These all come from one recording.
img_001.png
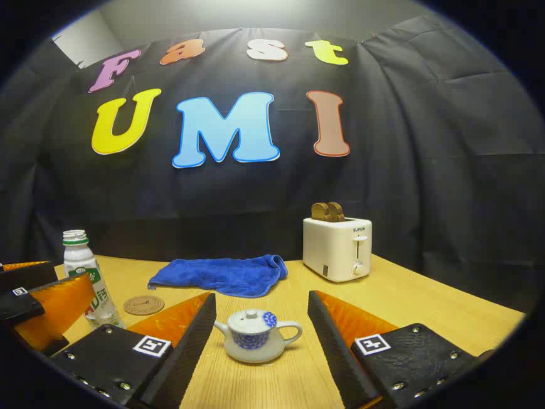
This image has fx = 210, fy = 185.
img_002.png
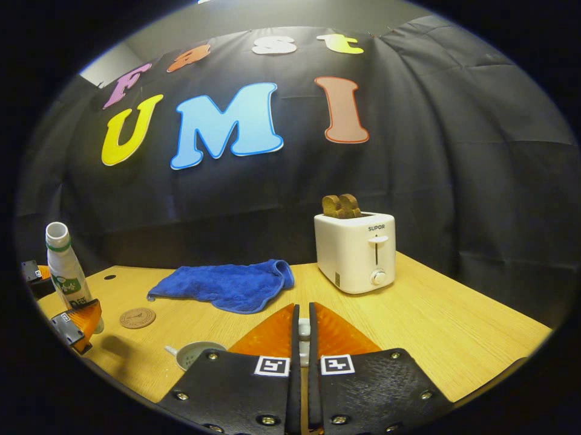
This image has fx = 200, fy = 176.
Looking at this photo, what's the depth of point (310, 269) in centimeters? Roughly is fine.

55

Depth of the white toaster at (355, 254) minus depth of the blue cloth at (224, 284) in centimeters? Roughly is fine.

-8

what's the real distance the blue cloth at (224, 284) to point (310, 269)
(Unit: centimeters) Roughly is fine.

25

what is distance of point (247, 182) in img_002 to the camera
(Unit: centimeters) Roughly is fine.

57

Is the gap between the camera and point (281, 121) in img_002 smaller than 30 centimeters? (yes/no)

No

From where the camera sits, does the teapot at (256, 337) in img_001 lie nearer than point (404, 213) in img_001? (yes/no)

Yes

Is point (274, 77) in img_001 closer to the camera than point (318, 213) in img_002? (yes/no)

No

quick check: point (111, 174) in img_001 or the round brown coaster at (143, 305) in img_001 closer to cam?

round brown coaster at (143, 305) in img_001

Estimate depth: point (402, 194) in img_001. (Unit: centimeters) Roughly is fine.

65

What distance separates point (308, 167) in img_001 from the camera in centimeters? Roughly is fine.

72

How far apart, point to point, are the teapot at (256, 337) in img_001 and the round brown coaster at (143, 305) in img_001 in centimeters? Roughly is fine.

28

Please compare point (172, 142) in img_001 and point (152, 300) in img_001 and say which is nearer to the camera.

point (152, 300) in img_001

